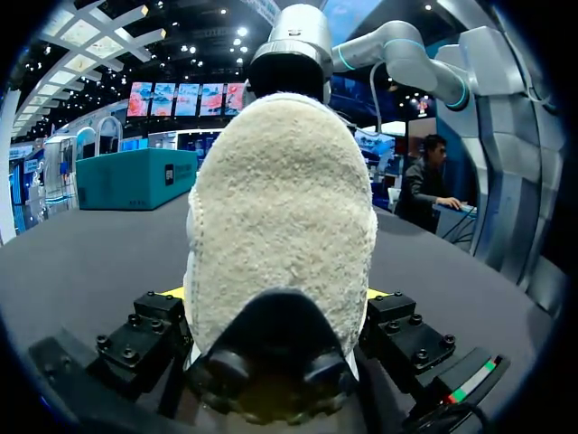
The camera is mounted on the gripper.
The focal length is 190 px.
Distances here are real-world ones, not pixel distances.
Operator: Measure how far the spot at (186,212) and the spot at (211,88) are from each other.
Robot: It comes to 542.9 centimetres.
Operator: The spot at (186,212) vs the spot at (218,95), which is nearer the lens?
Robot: the spot at (186,212)
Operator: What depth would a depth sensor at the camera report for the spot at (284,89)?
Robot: Depth: 15.0 centimetres.
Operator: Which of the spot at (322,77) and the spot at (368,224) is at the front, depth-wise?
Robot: The spot at (368,224) is the nearer one.
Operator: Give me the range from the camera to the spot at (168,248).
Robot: 21.1 centimetres or so.
